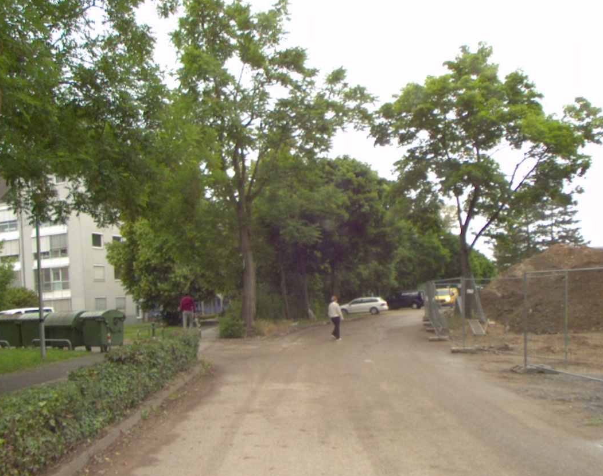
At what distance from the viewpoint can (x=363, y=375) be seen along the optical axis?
1134cm

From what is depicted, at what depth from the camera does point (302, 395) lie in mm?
9230

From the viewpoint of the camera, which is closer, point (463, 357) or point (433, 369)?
point (433, 369)

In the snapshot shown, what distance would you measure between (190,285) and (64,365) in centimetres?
2051

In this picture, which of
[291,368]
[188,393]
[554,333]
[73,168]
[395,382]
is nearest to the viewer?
[73,168]

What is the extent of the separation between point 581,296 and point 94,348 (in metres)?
17.3

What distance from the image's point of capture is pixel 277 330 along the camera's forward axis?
2259 centimetres

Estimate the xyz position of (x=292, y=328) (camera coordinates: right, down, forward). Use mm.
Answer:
(-480, 4452, 25140)

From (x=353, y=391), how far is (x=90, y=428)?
5252 millimetres

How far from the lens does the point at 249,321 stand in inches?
825

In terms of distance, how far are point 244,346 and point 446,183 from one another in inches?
399

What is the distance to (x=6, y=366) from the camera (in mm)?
13078

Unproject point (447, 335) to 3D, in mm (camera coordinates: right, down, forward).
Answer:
(5426, 3703, 19380)

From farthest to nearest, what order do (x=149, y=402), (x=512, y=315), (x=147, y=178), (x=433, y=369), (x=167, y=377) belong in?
(x=512, y=315) → (x=433, y=369) → (x=167, y=377) → (x=149, y=402) → (x=147, y=178)

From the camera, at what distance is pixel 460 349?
13.9 meters

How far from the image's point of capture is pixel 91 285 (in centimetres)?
4833

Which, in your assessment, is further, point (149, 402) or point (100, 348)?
point (100, 348)

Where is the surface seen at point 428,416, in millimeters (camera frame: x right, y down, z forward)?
(1840, 2596, 7375)

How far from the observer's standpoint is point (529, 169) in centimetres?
2058

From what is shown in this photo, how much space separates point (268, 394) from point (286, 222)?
15.7 meters

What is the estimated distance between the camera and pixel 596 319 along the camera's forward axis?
1738cm

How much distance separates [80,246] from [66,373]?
3922 centimetres

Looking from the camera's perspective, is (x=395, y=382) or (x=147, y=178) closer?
(x=147, y=178)
